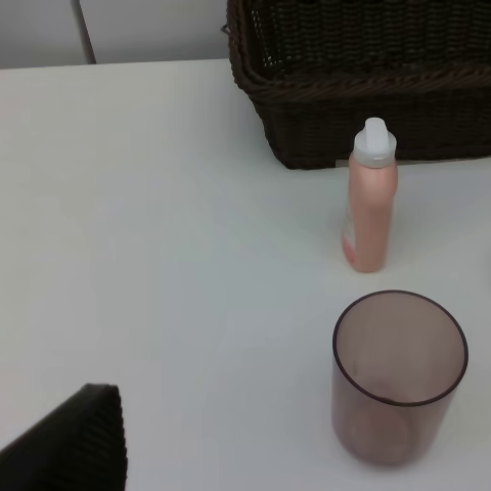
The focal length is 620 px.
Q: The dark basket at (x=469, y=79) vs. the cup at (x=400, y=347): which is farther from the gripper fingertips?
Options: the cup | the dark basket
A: the dark basket
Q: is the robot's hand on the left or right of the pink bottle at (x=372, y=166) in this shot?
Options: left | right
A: left
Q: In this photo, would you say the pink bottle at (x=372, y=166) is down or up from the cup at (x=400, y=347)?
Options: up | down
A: up
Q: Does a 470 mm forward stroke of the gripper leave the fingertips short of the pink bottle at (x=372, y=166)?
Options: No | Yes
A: No
